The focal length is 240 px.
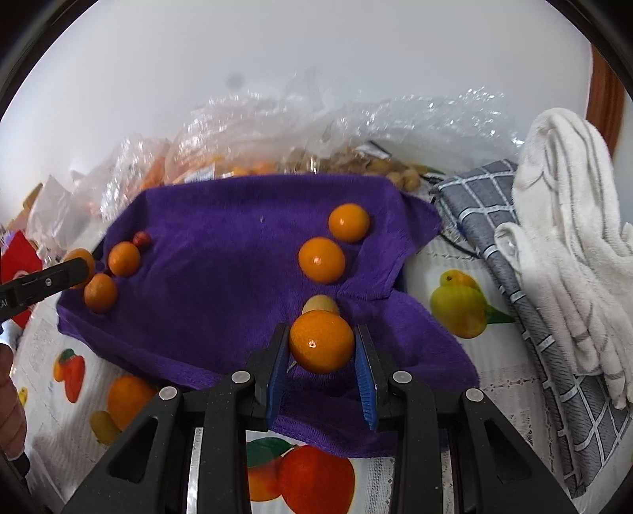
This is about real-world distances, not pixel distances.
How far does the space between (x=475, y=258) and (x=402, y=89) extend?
0.780 feet

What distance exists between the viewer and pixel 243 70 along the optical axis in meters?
0.245

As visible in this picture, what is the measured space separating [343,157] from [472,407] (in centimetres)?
25.5

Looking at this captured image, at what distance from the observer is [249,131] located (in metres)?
0.261

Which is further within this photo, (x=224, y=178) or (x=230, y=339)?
(x=224, y=178)

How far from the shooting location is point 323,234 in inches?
8.53

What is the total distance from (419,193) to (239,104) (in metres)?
0.248

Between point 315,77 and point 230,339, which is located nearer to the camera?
point 230,339

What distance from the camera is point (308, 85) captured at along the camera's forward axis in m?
0.208

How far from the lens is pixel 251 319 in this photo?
16.6cm

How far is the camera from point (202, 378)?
0.107 metres

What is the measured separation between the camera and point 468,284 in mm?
177

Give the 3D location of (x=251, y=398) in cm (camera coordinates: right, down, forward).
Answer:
(-2.3, 4.3, 7.2)

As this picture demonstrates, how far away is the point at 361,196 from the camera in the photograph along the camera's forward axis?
0.741 feet

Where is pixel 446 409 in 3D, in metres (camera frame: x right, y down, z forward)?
(0.041, 0.046, 0.063)

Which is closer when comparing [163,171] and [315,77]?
[315,77]

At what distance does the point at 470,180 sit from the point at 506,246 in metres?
0.089
